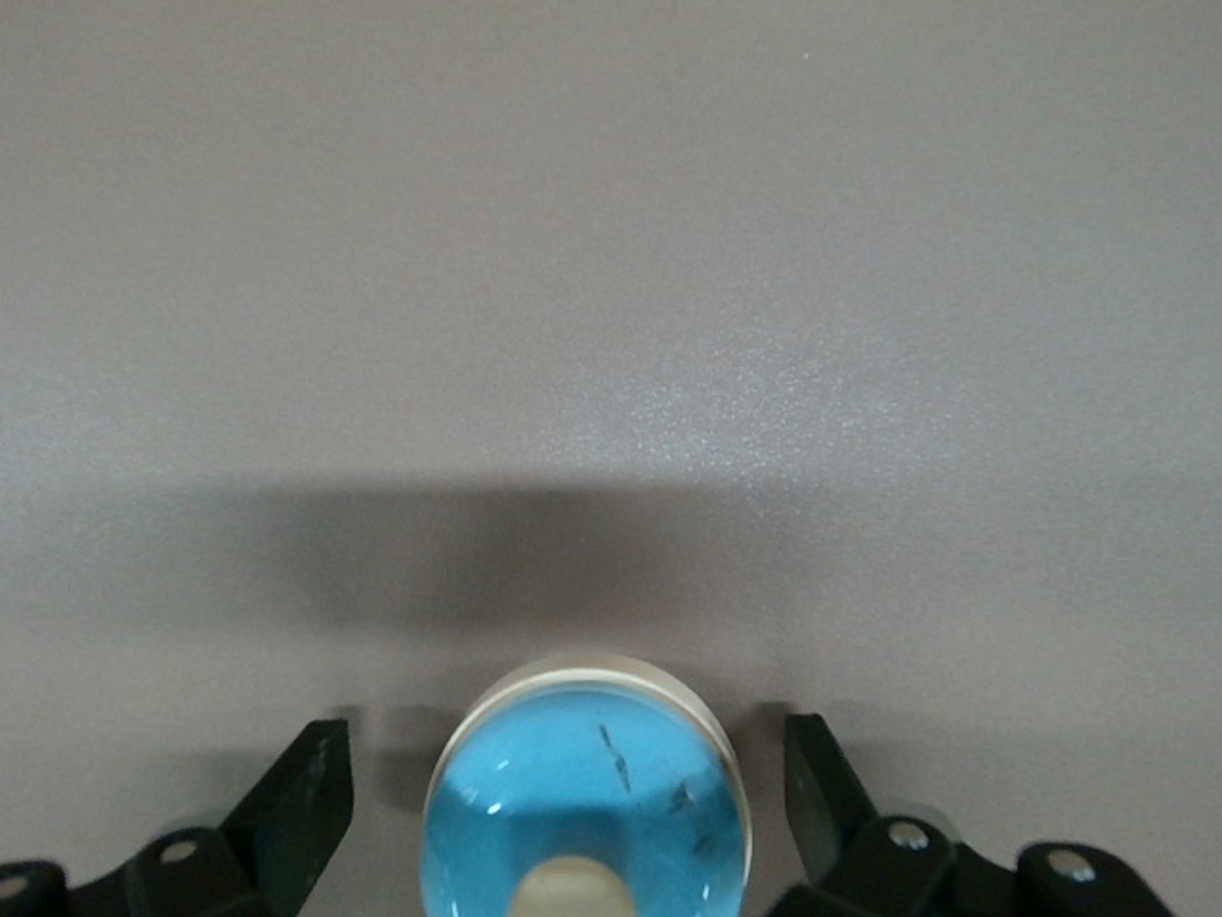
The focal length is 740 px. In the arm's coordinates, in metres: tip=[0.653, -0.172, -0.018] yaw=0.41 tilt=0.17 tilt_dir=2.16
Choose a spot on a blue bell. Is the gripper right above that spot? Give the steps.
Blue bell: pixel (585, 812)
Going straight down, the gripper lands at: (566, 730)
Error right in the picture ≈ 0.007 m
Error up in the picture ≈ 0.001 m
Picture right, in the arm's axes = (cos(yaw), sin(yaw)) = (cos(0.41), sin(0.41)) = (0.917, 0.399)
Picture up, in the arm's axes = (-sin(yaw), cos(yaw)) = (-0.399, 0.917)
Move = error right * picture right + error up * picture up = 0.007 * (0.917, 0.399) + 0.001 * (-0.399, 0.917) = (0.006, 0.004) m
Goal = tip + move = (0.653, -0.172) + (0.006, 0.004) = (0.659, -0.168) m
Length of the move = sqrt(0.006^2 + 0.004^2) = 0.007 m
Lined up (within 0.02 m)? 0.007 < 0.02, so yes
